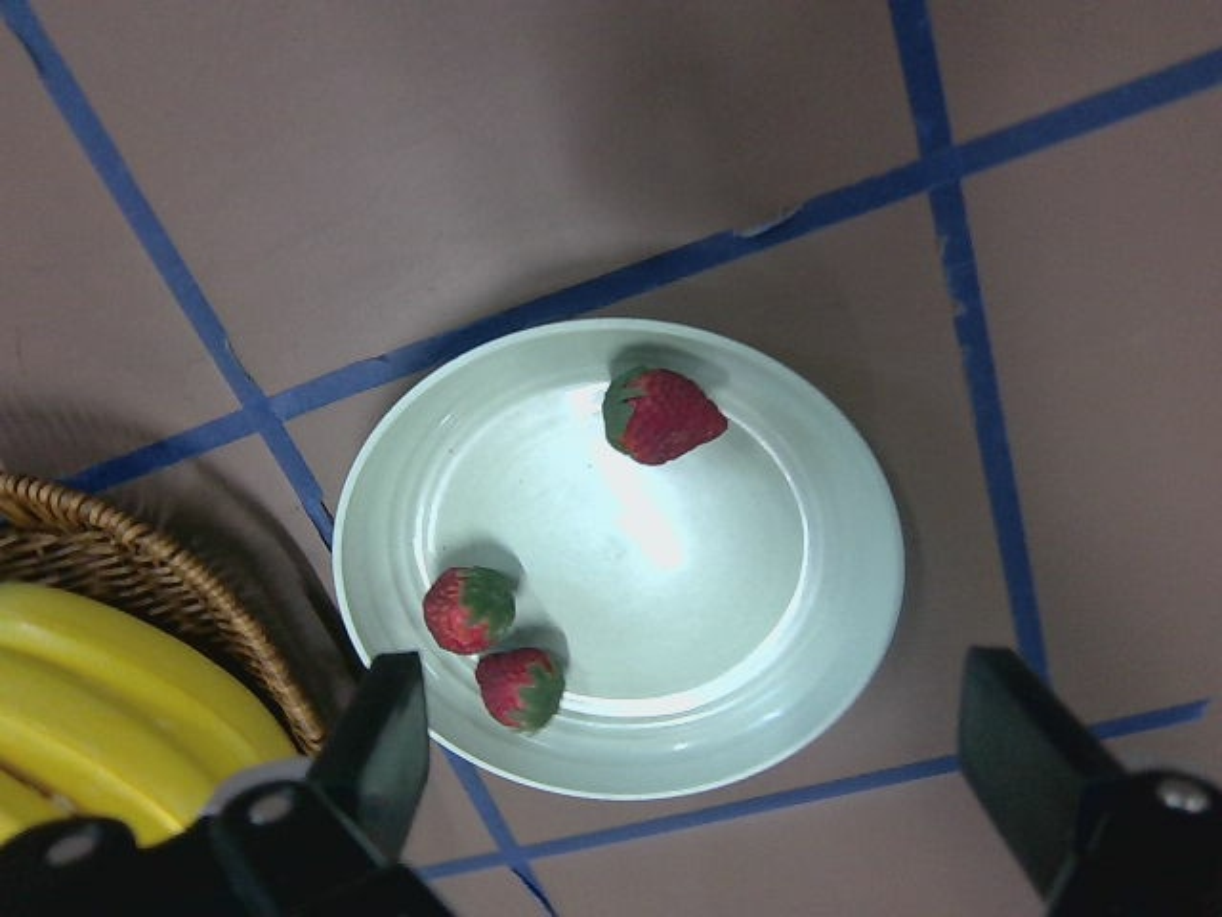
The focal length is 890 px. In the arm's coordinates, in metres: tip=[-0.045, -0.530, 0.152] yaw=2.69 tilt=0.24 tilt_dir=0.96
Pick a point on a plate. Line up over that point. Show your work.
Plate: at (747, 572)
Where the gripper would land: (686, 404)
Error right in the image: about 0.023 m
Error up in the image: about -0.075 m
Image right, in the arm's axes = (cos(yaw), sin(yaw)) = (cos(2.69), sin(2.69)) = (-0.900, 0.436)
Image up, in the arm's axes = (-sin(yaw), cos(yaw)) = (-0.436, -0.900)
Move = error right * image right + error up * image up = 0.023 * (-0.900, 0.436) + (-0.075) * (-0.436, -0.900) = (0.012, 0.078) m
Goal = tip + move = (-0.045, -0.530) + (0.012, 0.078) = (-0.033, -0.452) m
Length of the move = sqrt(0.012^2 + 0.078^2) = 0.079 m
Lined up before moving (within 0.02 m)? 0.079 >= 0.02, so no
